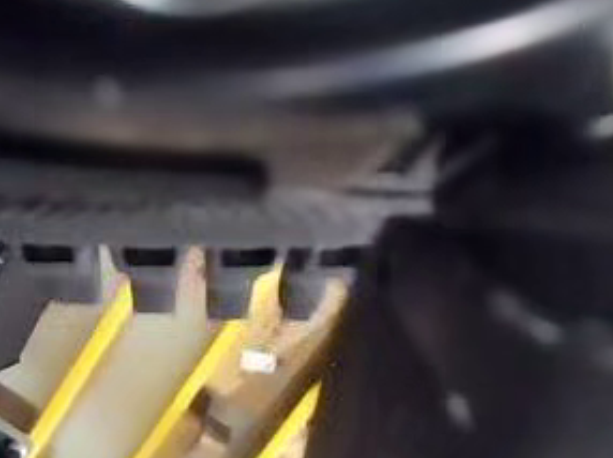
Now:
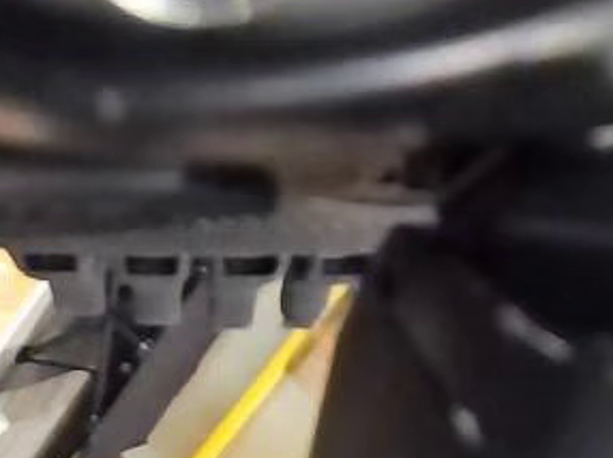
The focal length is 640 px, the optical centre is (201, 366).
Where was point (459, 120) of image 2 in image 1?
on the gripper
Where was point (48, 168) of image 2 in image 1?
on the gripper
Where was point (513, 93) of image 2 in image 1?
on the gripper
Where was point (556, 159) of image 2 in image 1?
on the gripper
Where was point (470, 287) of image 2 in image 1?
on the gripper
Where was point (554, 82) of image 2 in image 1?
on the gripper
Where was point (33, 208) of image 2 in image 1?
on the gripper
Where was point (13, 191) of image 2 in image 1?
on the gripper
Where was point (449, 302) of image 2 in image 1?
on the gripper
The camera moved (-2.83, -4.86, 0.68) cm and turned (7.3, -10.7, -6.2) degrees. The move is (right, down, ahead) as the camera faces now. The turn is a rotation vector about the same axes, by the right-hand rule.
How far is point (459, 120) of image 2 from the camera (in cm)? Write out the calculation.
In image 1: it moves with the camera, so can't triangulate
Depth by eye ~ 5.2 cm
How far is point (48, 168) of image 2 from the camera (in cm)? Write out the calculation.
In image 1: it moves with the camera, so can't triangulate
Depth by eye ~ 6.0 cm
